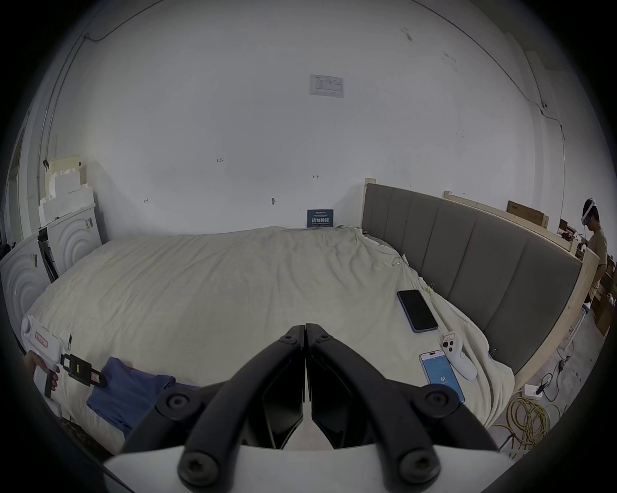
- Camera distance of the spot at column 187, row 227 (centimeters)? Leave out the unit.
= 109.3
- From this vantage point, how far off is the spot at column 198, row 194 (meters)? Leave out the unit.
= 1.029
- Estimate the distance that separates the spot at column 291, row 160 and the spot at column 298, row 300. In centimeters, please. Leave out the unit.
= 88.2
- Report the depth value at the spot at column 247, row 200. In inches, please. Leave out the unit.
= 43.4
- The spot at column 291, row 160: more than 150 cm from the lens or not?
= No
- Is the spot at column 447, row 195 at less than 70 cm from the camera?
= No
